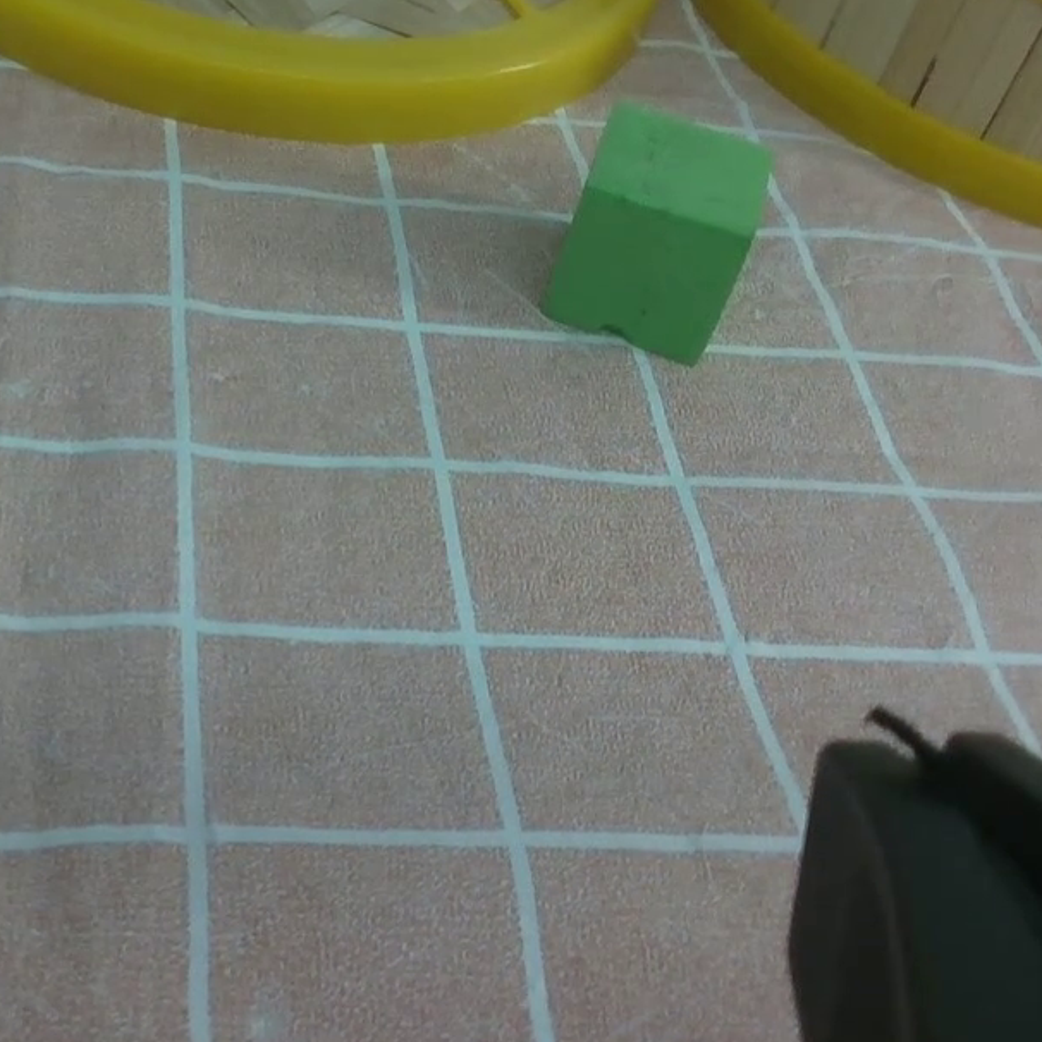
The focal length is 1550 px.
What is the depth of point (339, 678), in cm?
24.8
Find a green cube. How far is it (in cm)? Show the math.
Location: (671, 208)
Opposite edges: (623, 338), (699, 128)
Size in pixels = sqrt((699 - 623)**2 + (338 - 128)**2) = 223 px
Real size ~ 4.5 cm
Distance = focal length * real size / size in pixels = 1550 * 4.5 / 223 = 31.3 cm
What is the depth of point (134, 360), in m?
0.290
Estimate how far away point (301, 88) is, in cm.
34.1
